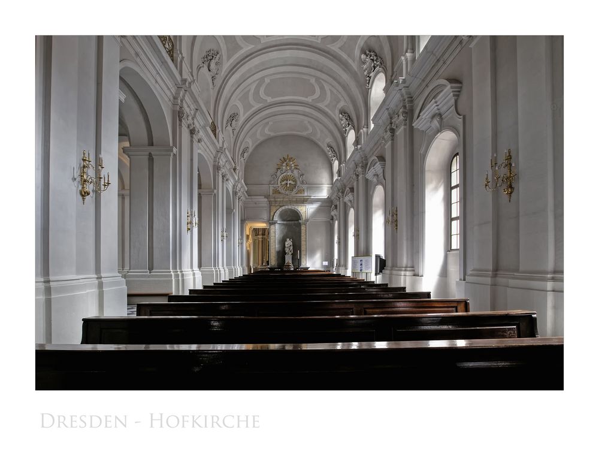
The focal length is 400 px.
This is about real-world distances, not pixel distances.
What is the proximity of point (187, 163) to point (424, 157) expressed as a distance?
19.3 ft

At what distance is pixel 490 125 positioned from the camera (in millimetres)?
5727

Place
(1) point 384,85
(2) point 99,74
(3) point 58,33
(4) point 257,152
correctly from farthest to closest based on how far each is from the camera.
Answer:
(4) point 257,152 > (1) point 384,85 > (2) point 99,74 > (3) point 58,33

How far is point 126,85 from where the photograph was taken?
316 inches

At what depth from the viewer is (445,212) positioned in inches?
351

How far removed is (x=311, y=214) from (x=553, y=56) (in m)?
21.8

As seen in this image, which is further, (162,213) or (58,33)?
(162,213)

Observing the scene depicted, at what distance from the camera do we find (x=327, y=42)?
14461mm

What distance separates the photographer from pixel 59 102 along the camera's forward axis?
4.28 metres

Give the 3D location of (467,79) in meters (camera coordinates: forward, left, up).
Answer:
(6.95, -2.90, 2.61)

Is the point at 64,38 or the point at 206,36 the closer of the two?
the point at 64,38

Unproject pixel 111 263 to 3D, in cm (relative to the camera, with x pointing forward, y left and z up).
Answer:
(549, 257, -45)

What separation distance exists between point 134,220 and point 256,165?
692 inches

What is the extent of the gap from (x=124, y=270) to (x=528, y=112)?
9.35 metres

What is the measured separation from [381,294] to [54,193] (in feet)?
13.5

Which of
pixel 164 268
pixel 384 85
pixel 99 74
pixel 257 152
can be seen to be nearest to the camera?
pixel 99 74

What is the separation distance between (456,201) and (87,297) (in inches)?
286

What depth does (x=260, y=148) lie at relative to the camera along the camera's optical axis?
25969mm

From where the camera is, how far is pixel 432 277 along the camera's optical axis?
349 inches

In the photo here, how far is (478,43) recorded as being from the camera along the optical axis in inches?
241

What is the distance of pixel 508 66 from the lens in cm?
546

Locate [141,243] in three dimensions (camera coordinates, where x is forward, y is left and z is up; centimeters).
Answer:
(898, 353, -28)

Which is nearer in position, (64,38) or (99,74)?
(64,38)
